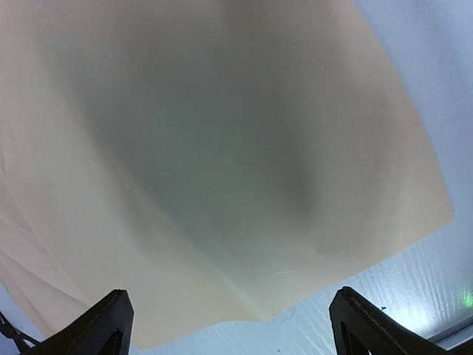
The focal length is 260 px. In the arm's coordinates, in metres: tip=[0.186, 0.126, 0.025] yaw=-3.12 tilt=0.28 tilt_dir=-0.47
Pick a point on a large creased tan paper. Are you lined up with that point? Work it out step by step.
Large creased tan paper: pixel (217, 158)
Going straight down, the gripper lands at: (252, 256)
Gap right in the image ≈ -0.017 m
Gap up in the image ≈ 0.050 m
Image right, in the arm's axes = (cos(yaw), sin(yaw)) = (cos(-3.12), sin(-3.12)) = (-1.000, -0.022)
Image up, in the arm's axes = (-sin(yaw), cos(yaw)) = (0.022, -1.000)
Move = gap right × image right + gap up × image up = -0.017 × (-1.000, -0.022) + 0.050 × (0.022, -1.000) = (0.018, -0.050) m
Goal = tip + move = (0.186, 0.126) + (0.018, -0.050) = (0.204, 0.076) m
Length of the move = √(0.018² + (-0.050)²) = 0.053 m
Lined up (within 0.02 m)? 0.053 ≥ 0.02, so no
